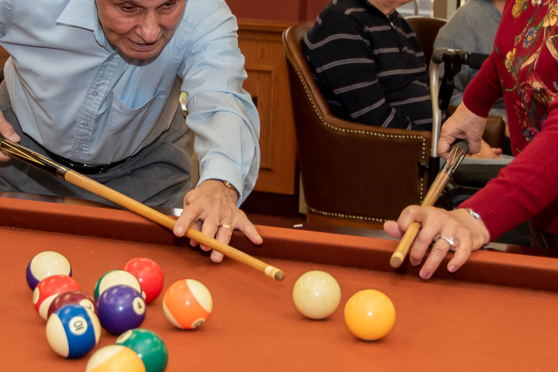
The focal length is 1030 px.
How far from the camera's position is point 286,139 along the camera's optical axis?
4.95 m

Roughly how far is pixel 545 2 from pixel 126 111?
3.09 feet

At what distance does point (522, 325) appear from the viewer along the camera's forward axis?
1.34m

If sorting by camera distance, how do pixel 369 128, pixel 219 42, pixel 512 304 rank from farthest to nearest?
pixel 369 128, pixel 219 42, pixel 512 304

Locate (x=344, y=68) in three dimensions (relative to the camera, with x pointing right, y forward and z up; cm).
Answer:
(21, 324, 37)

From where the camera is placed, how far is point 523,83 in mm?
1722

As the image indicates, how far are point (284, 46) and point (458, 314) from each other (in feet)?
7.47

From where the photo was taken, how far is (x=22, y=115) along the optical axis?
2357mm

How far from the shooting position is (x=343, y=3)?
3322mm

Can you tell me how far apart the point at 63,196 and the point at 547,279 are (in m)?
1.08

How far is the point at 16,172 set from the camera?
7.81 ft

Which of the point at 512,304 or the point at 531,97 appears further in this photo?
the point at 531,97

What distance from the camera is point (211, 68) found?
205 centimetres

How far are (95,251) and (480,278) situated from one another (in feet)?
1.96

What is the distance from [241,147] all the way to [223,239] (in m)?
0.33

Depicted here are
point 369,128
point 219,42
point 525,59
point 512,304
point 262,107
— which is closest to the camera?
point 512,304

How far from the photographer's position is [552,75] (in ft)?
5.44

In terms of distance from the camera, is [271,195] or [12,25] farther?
[271,195]

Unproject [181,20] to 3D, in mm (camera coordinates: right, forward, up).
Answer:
(-198, 2060, 336)

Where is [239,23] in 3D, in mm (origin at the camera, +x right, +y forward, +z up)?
(-188, 4897, 782)

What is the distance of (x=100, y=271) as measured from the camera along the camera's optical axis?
154cm

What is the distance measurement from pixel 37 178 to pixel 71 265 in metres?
0.89

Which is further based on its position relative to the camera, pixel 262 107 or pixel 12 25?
pixel 262 107
